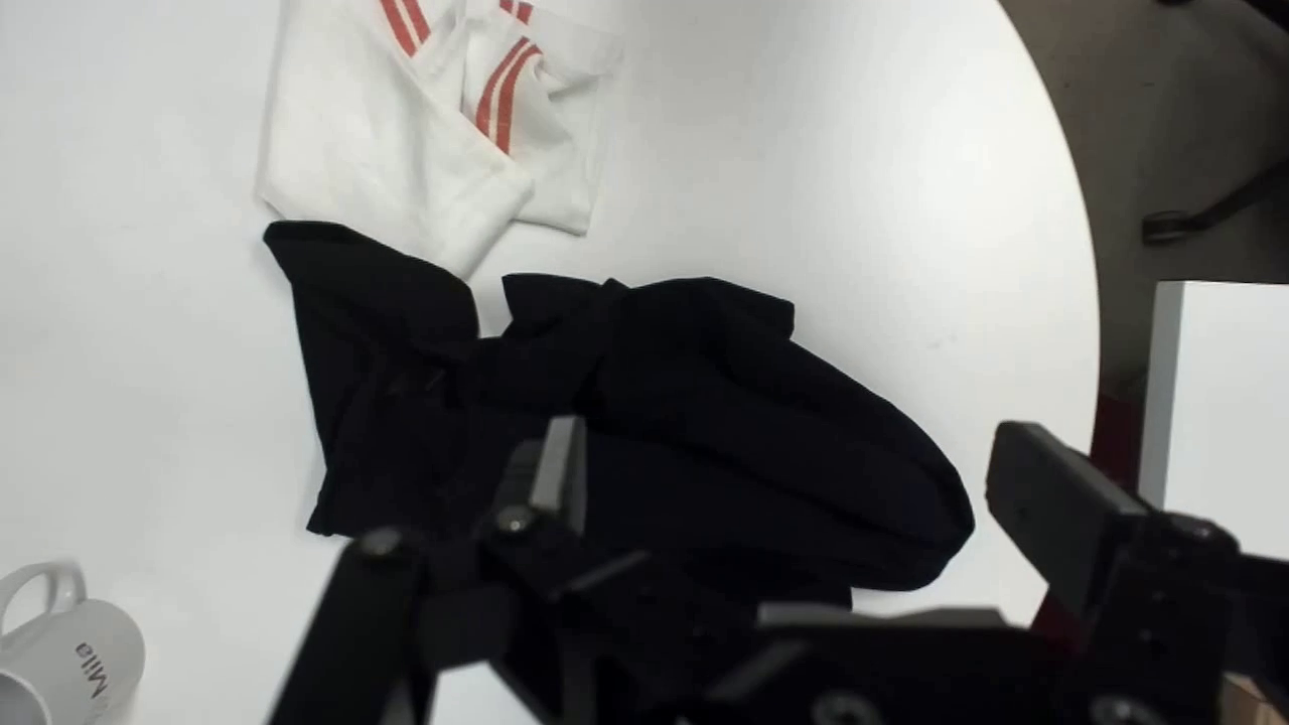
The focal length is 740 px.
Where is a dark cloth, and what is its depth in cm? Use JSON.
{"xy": [767, 476], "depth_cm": 50.0}
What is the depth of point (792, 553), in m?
0.514
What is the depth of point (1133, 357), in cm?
139.7
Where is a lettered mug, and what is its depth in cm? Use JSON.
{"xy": [74, 653], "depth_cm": 46.0}
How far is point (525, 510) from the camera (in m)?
0.118
